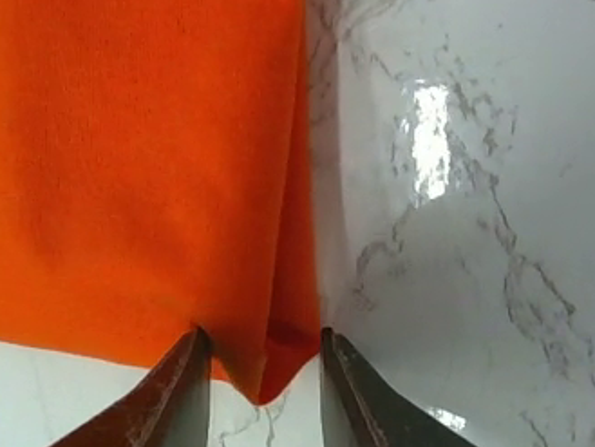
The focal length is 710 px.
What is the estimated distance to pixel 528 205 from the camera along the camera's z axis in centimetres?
12.4

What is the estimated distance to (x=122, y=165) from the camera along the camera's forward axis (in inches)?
5.90

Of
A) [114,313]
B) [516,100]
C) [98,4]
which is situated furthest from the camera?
[114,313]

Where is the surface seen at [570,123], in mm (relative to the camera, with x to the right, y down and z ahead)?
(45, -16, 117)

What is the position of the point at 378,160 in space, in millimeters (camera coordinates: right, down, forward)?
(15, -12, 136)

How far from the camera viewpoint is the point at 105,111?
148 millimetres

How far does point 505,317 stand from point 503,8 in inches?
2.14

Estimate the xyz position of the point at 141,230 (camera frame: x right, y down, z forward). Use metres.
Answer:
(-0.033, 0.002, 0.151)

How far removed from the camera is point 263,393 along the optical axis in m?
0.151

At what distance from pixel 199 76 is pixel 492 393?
8.3 centimetres

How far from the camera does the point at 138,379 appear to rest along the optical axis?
18.7 cm

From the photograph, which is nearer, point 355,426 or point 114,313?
point 355,426

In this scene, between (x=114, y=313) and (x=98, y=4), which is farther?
(x=114, y=313)

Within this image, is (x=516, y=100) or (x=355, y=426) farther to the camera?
(x=516, y=100)

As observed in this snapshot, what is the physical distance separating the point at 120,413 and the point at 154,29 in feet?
0.249

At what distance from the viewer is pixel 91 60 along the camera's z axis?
5.75 inches

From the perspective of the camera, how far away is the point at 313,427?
16.0 centimetres

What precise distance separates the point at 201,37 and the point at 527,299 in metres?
0.077

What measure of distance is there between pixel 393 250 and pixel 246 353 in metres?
0.037

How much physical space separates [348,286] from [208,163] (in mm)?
38

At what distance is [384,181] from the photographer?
137 millimetres

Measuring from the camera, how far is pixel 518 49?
0.389 feet

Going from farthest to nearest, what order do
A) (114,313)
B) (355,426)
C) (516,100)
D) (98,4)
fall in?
(114,313) > (98,4) > (516,100) > (355,426)
